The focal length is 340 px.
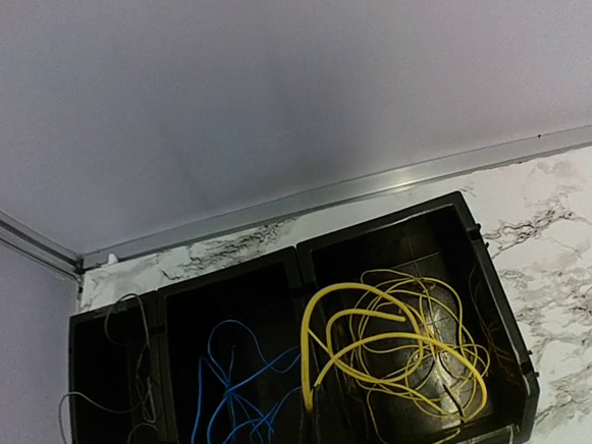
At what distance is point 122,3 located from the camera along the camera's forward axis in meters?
0.170

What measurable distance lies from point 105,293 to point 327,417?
0.401 meters

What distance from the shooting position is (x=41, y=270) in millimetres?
407

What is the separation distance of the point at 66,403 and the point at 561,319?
1.909ft

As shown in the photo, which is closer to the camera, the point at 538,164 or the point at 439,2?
the point at 439,2

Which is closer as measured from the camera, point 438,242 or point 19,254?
point 438,242

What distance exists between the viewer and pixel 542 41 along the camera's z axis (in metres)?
0.205

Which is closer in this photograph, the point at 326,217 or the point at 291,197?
the point at 326,217

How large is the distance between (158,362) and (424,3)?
1.043 feet

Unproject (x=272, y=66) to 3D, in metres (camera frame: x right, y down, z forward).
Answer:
(-0.017, -0.112, 0.231)

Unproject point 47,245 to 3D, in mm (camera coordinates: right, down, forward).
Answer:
(-355, 33, 402)

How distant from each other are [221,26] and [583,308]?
351 mm

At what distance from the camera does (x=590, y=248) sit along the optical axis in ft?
0.749

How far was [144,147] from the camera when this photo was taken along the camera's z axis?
285 millimetres

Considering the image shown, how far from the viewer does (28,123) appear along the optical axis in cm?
23.5

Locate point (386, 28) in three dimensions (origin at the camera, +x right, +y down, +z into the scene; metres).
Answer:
(0.062, -0.134, 0.206)

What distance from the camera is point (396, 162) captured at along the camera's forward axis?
0.335 meters

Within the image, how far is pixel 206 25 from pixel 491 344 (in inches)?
11.26

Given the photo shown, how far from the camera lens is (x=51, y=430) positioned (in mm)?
324

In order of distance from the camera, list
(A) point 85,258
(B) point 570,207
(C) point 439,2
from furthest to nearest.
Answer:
(A) point 85,258 → (B) point 570,207 → (C) point 439,2

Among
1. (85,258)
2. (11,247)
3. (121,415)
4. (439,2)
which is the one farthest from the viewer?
(85,258)

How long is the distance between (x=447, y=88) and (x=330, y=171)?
14.1cm

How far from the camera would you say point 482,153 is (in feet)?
1.018
